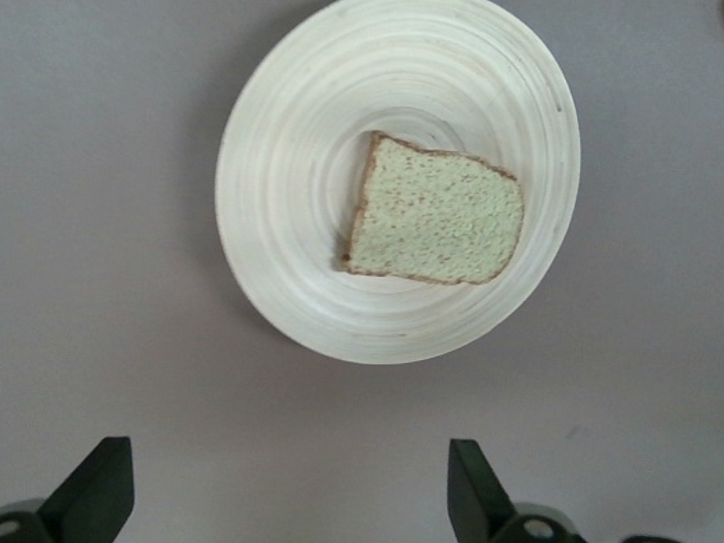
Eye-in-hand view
the bread, width
Measure in cm. Round it. Tell me briefly.
Around 14 centimeters, I'd say.

Depth of the bread from the viewer (cm)? Round it. Answer in a sentence.
I'd say 45 centimeters.

Give me the range from the camera to the plate. Measure in cm. Round it. Tell me briefly.
Depth: 44 centimeters.

